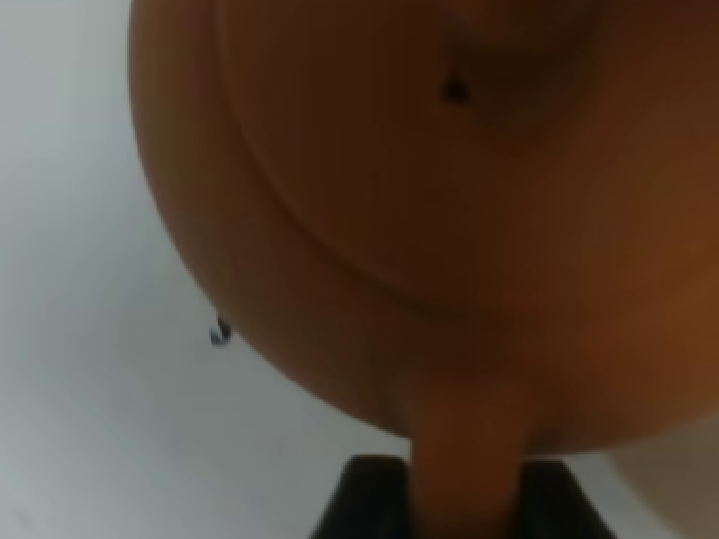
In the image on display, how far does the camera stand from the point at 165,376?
0.875 feet

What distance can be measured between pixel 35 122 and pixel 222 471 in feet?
0.30

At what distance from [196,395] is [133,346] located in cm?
2.0

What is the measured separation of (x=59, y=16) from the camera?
0.874 ft

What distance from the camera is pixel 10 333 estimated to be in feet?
0.92

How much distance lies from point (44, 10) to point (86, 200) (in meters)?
0.04

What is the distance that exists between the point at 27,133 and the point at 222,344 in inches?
2.74

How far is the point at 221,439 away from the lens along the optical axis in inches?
10.29

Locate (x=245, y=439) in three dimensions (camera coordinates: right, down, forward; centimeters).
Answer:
(-2.5, 3.7, 25.8)

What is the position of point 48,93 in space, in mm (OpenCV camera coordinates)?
(-72, -41, 270)

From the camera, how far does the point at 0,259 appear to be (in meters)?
0.28

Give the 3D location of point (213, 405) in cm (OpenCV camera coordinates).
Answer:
(-3.2, 3.0, 26.1)

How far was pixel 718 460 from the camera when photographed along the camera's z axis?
0.664ft

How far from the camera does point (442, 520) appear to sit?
10.0 cm

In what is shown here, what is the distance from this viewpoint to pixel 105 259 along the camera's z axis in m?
0.27

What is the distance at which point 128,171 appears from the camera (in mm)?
263
